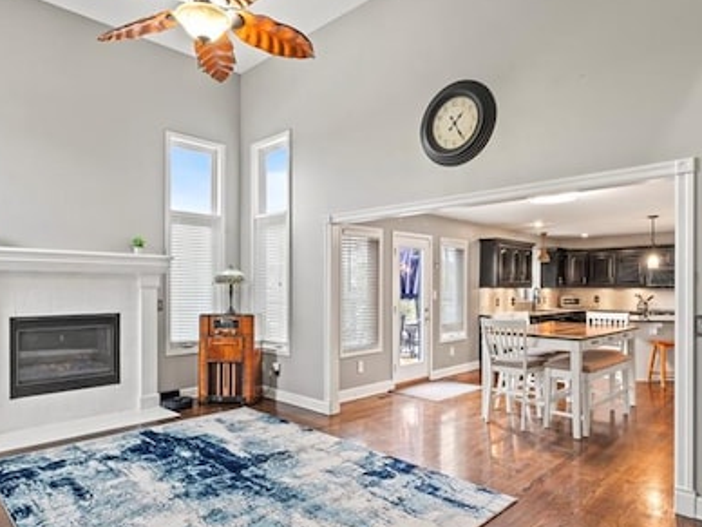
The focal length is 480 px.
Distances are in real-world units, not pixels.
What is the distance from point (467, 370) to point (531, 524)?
5.16m

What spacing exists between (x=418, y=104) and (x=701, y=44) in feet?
6.64

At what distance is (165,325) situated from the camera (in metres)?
5.36

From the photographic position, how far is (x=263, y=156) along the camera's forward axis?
6.05 m

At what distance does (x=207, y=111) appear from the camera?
19.3ft

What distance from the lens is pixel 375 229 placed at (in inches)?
245

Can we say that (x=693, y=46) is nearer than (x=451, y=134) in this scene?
Yes

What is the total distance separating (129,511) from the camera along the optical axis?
262cm

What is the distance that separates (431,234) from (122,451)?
4.99 metres

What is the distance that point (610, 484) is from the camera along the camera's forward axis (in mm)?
3192

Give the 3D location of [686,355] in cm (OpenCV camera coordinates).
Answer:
(195, 55, 286)

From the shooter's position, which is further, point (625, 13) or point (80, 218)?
point (80, 218)

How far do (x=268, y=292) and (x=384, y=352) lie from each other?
5.63ft

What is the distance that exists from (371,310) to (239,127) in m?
2.90

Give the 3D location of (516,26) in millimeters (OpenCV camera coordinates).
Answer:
(1218, -1746, 3783)

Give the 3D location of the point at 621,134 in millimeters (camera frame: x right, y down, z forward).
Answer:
(1709, -801, 3210)

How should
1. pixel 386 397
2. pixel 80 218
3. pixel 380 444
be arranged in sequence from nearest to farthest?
pixel 380 444, pixel 80 218, pixel 386 397

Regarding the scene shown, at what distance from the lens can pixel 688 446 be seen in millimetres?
2811

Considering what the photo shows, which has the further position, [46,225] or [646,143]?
[46,225]

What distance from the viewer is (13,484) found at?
2959 millimetres

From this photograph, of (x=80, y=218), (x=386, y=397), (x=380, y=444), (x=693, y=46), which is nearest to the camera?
(x=693, y=46)

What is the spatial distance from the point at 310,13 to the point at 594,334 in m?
4.26

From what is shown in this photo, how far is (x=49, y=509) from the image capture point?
2618mm
